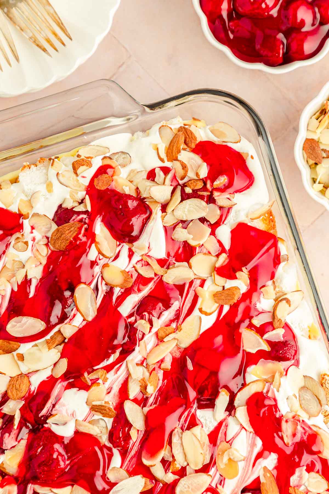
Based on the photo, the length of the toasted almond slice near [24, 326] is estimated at 0.02 m.
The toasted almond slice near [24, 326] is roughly 0.01 m across.
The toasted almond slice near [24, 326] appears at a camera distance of 0.34 m.
